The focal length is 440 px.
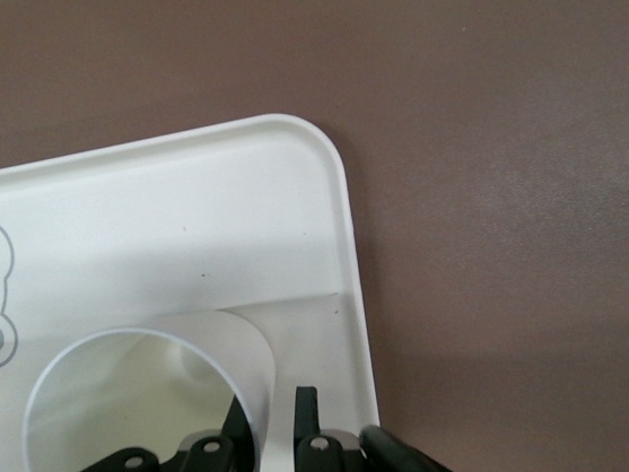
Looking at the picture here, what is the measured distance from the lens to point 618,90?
0.190 m

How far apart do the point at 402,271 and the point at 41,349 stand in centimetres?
19.6

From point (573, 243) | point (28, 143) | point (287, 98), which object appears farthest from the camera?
point (28, 143)

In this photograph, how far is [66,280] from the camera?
227mm

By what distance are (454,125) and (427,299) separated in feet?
0.261

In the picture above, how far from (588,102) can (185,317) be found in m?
0.202

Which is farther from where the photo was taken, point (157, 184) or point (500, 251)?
point (157, 184)

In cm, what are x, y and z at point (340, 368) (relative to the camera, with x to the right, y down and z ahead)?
(1.2, 6.2, 20.3)

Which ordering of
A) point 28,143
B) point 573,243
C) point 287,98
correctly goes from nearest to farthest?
point 573,243 → point 287,98 → point 28,143

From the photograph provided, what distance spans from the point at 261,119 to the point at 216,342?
10.4cm

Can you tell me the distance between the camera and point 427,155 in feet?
0.662

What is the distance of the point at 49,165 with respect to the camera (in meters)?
0.222

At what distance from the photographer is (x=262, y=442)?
0.137m

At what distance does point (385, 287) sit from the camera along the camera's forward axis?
204mm

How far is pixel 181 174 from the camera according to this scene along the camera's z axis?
0.217m

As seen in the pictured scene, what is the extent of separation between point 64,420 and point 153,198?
11.1 cm

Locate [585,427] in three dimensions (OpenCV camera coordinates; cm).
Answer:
(11.8, 8.4, 19.0)

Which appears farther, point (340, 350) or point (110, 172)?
point (110, 172)

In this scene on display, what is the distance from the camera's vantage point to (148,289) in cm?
21.9

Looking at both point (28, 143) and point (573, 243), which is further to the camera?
point (28, 143)

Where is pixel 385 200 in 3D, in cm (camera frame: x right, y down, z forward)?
(3.3, -1.6, 20.4)

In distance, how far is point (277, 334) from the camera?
208mm

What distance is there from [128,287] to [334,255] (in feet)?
0.355
